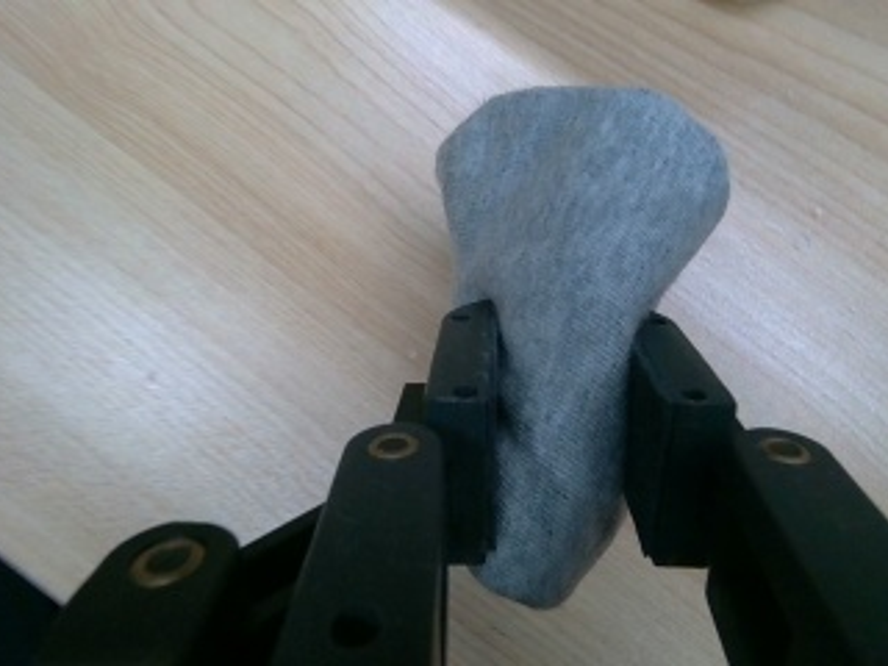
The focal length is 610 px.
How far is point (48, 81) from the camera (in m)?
0.155
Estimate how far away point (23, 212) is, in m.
0.151
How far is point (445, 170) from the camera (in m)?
0.104
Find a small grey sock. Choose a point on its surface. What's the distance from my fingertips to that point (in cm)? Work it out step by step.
Where the fingertips would meet: at (551, 367), depth ≈ 11.2 cm
Small grey sock: at (581, 170), depth ≈ 8.4 cm
Forward = object depth − fingertip depth = 8.4 − 11.2 = -2.8 cm
Right of the fingertips ≈ 0.2 cm
Down from the fingertips ≈ -2.9 cm
Straight-line distance = √(forward² + right² + down²) = √((-2.8)² + 0.2² + (-2.9)²) = 4.0 cm
